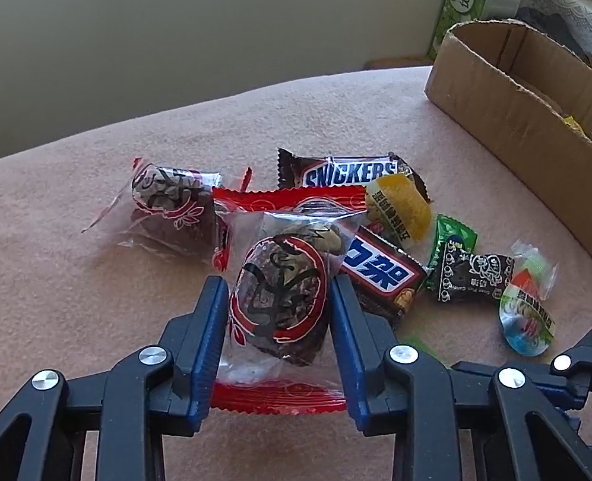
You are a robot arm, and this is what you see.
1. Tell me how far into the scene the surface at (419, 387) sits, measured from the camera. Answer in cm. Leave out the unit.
7.2
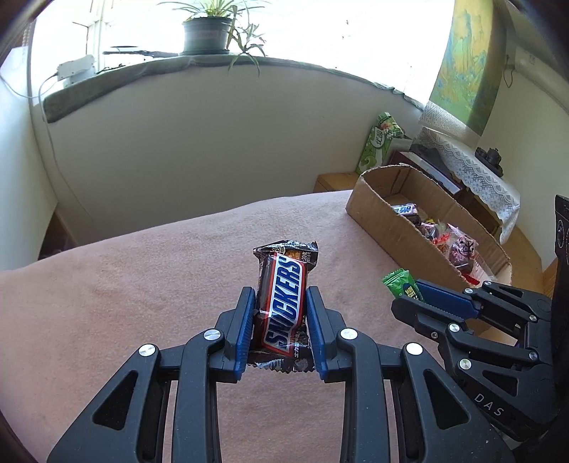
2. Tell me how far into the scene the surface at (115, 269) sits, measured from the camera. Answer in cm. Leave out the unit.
18.1
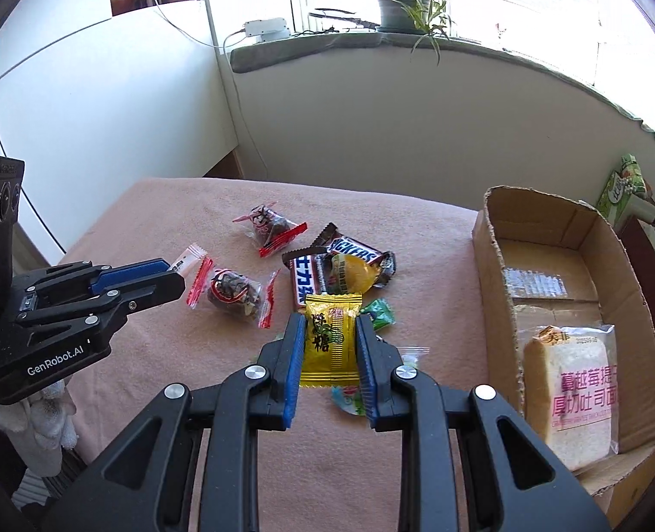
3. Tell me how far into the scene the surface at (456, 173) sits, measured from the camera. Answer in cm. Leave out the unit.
61.4
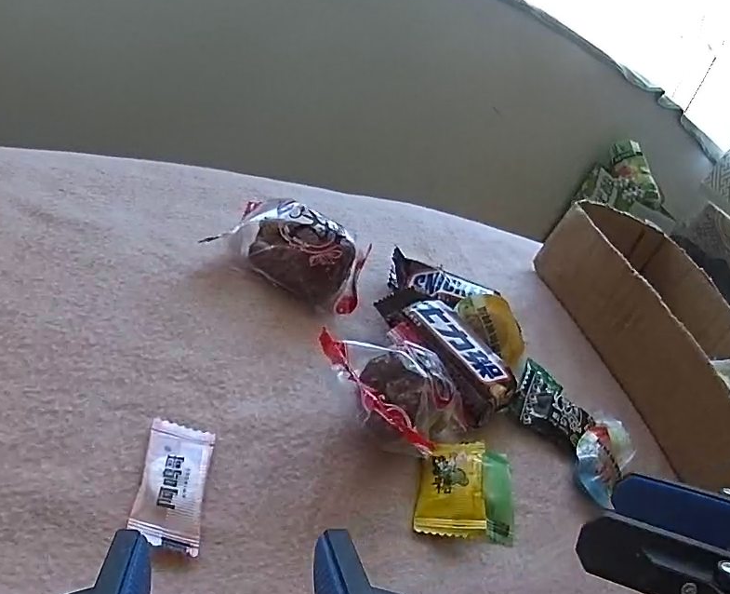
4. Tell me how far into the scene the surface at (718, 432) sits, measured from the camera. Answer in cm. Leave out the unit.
27.9
